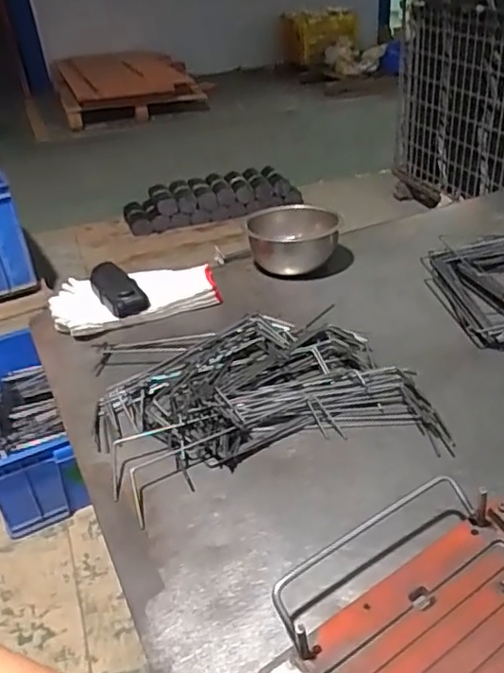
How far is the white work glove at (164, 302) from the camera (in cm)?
85.1
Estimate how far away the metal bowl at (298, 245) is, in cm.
94.9
